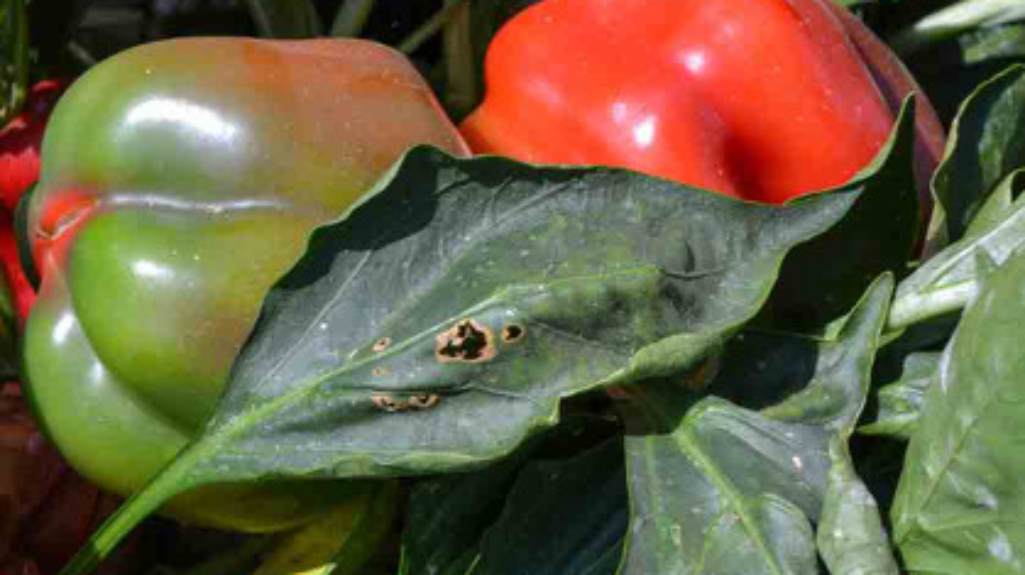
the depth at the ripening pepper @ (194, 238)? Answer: Roughly 50.5 cm
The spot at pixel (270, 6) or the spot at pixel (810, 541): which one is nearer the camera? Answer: The spot at pixel (810, 541)
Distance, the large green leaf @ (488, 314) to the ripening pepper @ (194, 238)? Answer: Roughly 5.9 cm
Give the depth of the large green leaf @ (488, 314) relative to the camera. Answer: Roughly 48.7 cm
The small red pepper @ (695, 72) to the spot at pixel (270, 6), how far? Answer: Roughly 9.3 cm
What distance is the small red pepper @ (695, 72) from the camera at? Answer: Roughly 54.4 cm
